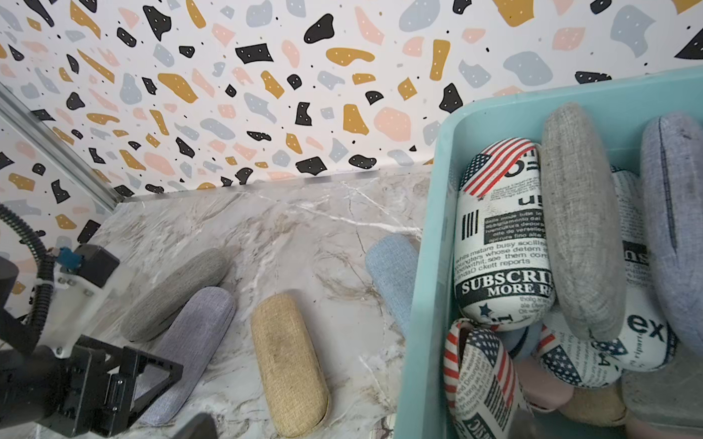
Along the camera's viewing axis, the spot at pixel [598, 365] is 207mm out.
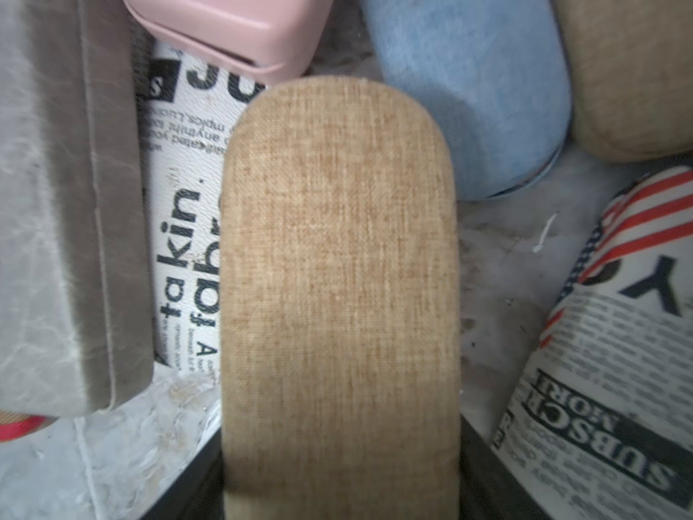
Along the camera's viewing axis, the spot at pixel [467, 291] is 133mm out.
